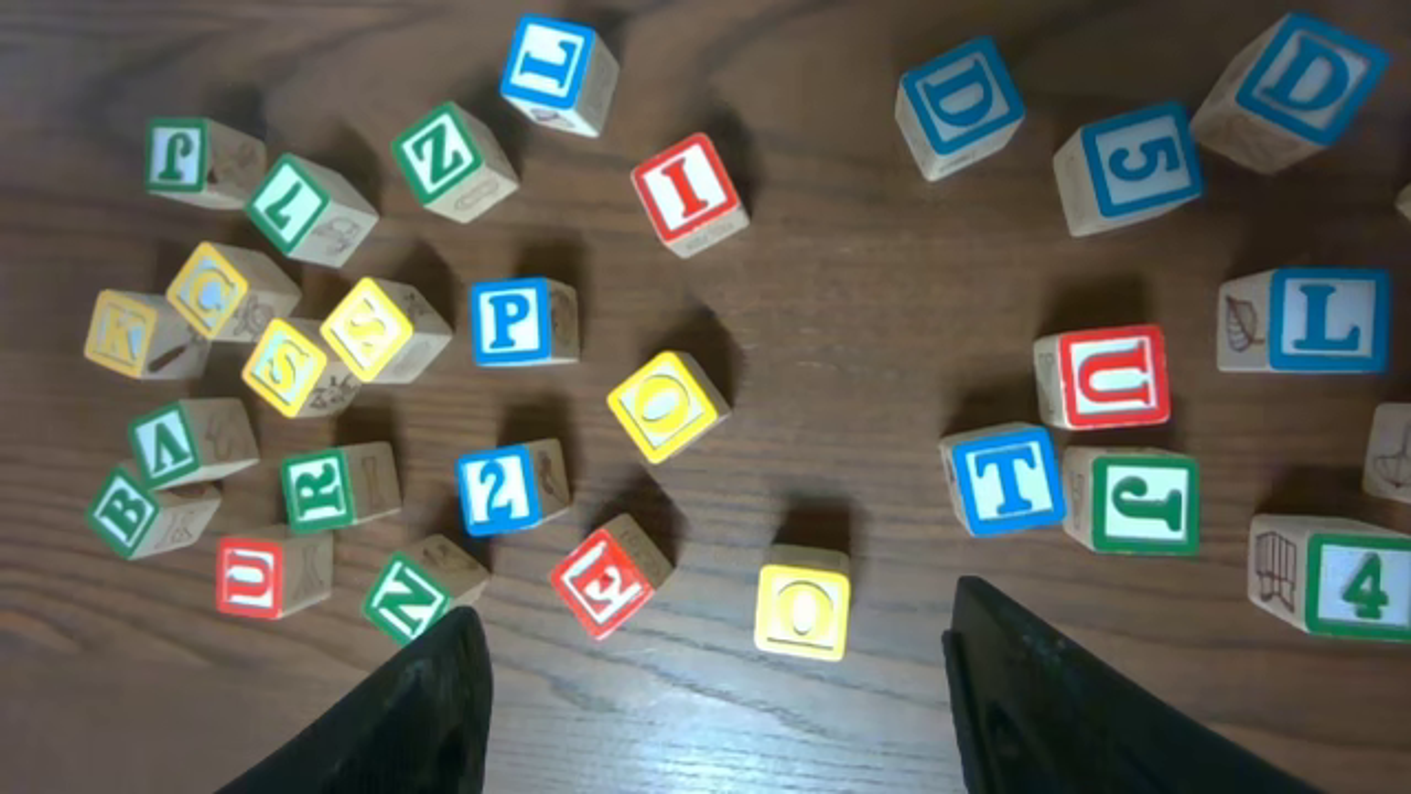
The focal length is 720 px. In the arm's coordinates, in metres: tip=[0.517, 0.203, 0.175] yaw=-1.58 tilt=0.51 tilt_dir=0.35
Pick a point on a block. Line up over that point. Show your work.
Block: pixel (1295, 84)
Where the gripper would land: (793, 507)
Offset right in the image ≈ 0.150 m
Offset up in the image ≈ 0.130 m
Image right, in the arm's axes = (cos(yaw), sin(yaw)) = (cos(-1.58), sin(-1.58)) = (-0.009, -1.000)
Image up, in the arm's axes = (-sin(yaw), cos(yaw)) = (1.000, -0.009)
Move = offset right · image right + offset up · image up = 0.150 · (-0.009, -1.000) + 0.130 · (1.000, -0.009) = (0.129, -0.151) m
New position = tip + move = (0.517, 0.203) + (0.129, -0.151) = (0.646, 0.052) m
Distance to move = √(0.129² + (-0.151)²) = 0.199 m
Lined up to begin with (within 0.02 m)? 0.199 ≥ 0.02, so no
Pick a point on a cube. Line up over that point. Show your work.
Cube: pixel (1125, 164)
Where the gripper would land: (793, 507)
Offset right in the image ≈ 0.104 m
Offset up in the image ≈ 0.110 m
Image right, in the arm's axes = (cos(yaw), sin(yaw)) = (cos(-1.58), sin(-1.58)) = (-0.009, -1.000)
Image up, in the arm's axes = (-sin(yaw), cos(yaw)) = (1.000, -0.009)
Move = offset right · image right + offset up · image up = 0.104 · (-0.009, -1.000) + 0.110 · (1.000, -0.009) = (0.109, -0.105) m
New position = tip + move = (0.517, 0.203) + (0.109, -0.105) = (0.626, 0.098) m
Distance to move = √(0.109² + (-0.105)²) = 0.151 m
Lined up to begin with (within 0.02 m)? 0.151 ≥ 0.02, so no
